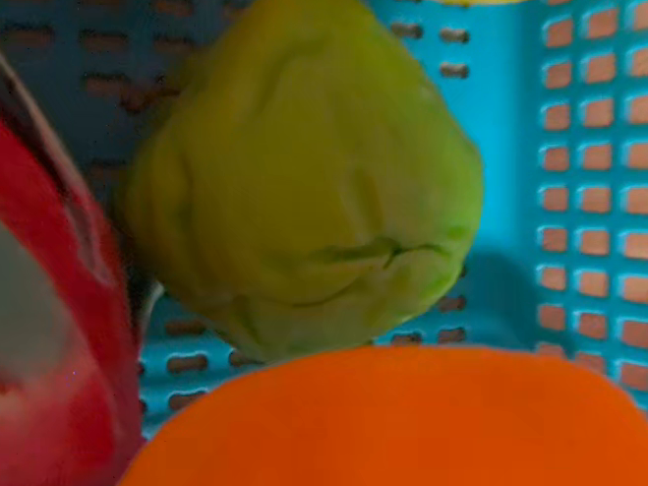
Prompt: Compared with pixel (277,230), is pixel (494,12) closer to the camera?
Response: Nope.

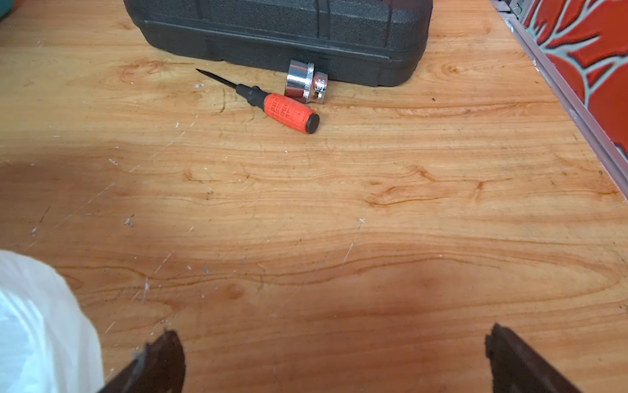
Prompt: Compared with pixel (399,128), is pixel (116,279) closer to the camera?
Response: Yep.

